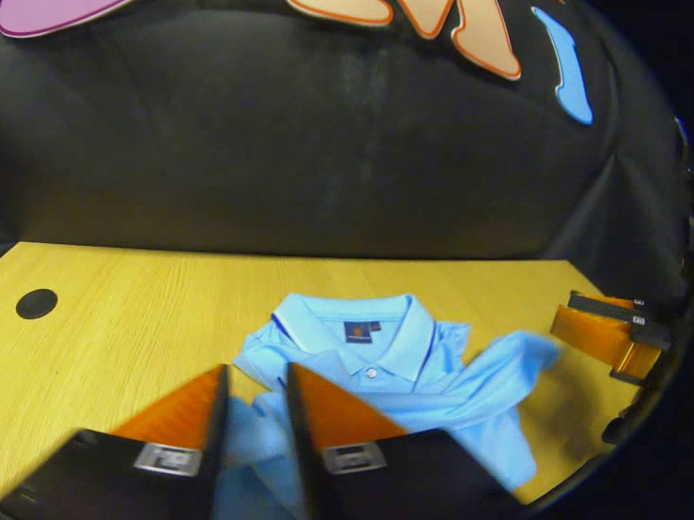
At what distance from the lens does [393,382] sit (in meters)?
0.238

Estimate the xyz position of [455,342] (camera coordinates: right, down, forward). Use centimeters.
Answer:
(10.6, 8.4, 25.9)

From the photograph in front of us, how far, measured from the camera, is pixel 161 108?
0.681 feet

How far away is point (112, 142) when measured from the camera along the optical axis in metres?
0.208

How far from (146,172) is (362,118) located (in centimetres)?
23.4

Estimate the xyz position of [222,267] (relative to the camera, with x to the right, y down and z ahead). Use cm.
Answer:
(-14.2, 1.0, 32.1)

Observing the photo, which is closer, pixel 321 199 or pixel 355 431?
pixel 355 431

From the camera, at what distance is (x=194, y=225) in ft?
0.994

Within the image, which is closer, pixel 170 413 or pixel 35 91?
pixel 170 413

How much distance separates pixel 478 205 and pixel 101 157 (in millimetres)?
480

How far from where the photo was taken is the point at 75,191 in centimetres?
22.2

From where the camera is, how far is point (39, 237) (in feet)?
0.784

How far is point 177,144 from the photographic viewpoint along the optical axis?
0.237 metres

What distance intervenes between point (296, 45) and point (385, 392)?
0.350m

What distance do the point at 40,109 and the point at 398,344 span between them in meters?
0.457

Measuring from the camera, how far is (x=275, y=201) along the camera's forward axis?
31.4 centimetres

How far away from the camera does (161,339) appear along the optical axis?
212 mm

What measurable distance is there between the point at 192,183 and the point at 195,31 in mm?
183

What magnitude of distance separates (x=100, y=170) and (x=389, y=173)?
0.321m

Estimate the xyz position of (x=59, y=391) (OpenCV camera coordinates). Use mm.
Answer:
(-204, 124, 127)

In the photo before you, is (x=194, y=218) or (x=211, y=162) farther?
(x=194, y=218)
